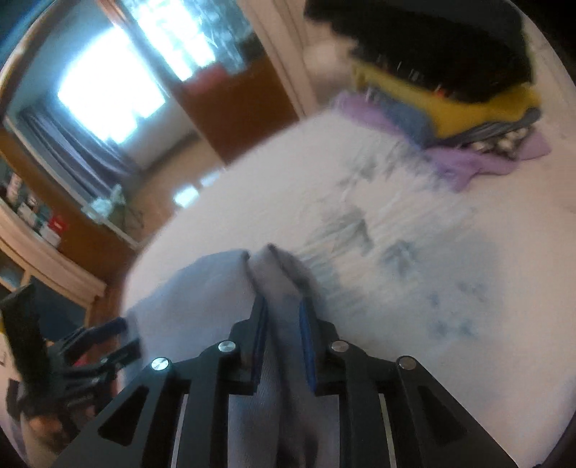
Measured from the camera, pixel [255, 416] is 0.08 m away.
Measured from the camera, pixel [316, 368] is 0.07 m away.
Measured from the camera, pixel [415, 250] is 0.15 m away.
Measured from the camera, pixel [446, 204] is 0.15 m away.
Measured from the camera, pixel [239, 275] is 0.14 m away.
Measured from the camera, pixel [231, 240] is 0.24 m away.
